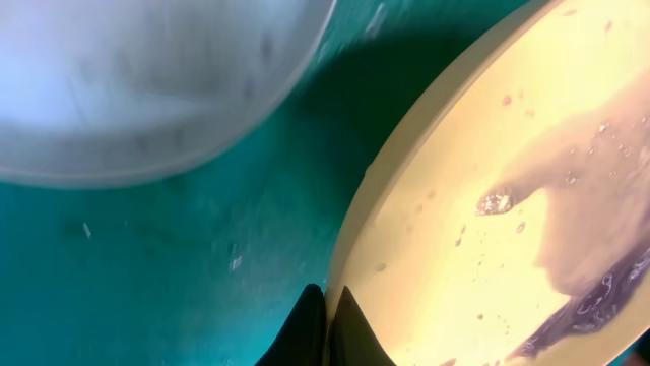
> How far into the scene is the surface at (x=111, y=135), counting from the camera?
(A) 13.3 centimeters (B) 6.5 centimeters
(A) 13.3 centimeters
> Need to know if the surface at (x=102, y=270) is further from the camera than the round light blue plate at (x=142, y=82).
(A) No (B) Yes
(B) Yes
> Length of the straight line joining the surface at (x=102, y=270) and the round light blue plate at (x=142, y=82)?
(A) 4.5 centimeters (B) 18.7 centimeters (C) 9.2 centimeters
(C) 9.2 centimeters
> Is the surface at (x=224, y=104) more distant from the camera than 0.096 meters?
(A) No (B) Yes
(B) Yes
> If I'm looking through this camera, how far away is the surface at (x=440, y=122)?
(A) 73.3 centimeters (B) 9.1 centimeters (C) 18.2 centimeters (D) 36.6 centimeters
(B) 9.1 centimeters
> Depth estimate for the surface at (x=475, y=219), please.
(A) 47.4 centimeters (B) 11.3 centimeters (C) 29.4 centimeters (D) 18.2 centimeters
(B) 11.3 centimeters
